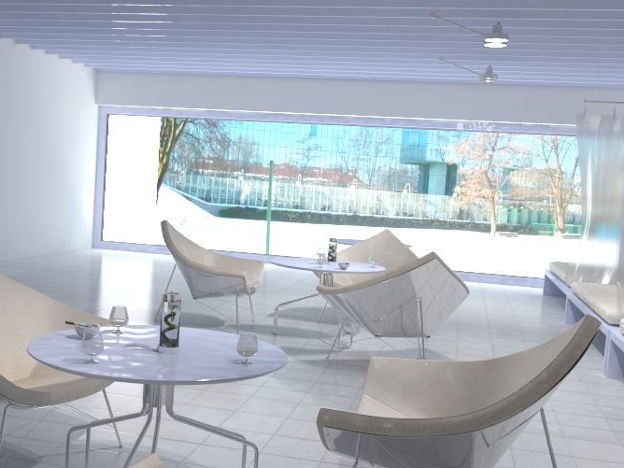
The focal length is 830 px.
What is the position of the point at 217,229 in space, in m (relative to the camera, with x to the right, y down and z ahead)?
(-1.48, -0.07, 12.88)

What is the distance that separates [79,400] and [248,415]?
0.80 meters

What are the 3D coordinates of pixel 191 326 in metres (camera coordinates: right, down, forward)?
(-0.88, 0.68, 6.01)

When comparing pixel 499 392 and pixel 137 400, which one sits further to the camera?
pixel 137 400

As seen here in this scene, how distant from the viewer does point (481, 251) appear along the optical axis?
40.0 ft

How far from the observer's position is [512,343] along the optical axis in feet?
20.8

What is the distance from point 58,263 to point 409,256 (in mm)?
4420

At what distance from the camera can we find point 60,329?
3.37m

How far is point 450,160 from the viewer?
12.2 meters

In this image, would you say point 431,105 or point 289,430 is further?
point 431,105

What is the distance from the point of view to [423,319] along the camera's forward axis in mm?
4978

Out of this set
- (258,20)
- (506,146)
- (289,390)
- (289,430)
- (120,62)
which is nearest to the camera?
(289,430)

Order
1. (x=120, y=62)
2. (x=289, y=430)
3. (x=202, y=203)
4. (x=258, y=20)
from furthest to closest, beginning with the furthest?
1. (x=202, y=203)
2. (x=120, y=62)
3. (x=258, y=20)
4. (x=289, y=430)

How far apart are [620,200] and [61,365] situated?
244 inches

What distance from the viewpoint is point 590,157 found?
294 inches

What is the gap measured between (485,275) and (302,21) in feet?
15.5

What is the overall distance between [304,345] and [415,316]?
1.00 metres

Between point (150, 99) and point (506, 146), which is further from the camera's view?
point (506, 146)

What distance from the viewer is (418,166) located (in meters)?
12.3

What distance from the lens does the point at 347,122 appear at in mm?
10793

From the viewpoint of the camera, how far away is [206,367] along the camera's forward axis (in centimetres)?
242

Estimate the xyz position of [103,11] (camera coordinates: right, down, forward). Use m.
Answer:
(-1.81, -1.93, 7.09)

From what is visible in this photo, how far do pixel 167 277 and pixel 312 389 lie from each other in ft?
15.1
